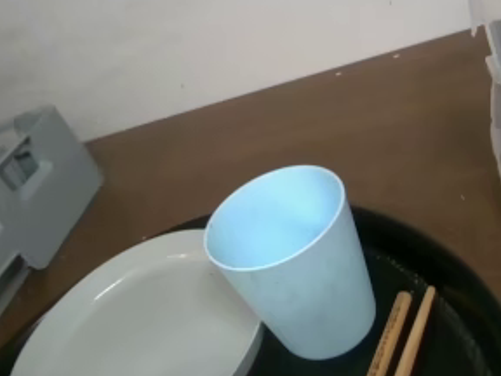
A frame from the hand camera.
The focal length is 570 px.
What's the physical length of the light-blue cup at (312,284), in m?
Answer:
0.10m
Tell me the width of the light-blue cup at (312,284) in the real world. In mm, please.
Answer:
66mm
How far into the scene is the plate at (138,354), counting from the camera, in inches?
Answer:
15in
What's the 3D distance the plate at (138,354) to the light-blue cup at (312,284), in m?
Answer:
0.16m
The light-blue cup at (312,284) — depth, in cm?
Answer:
27cm
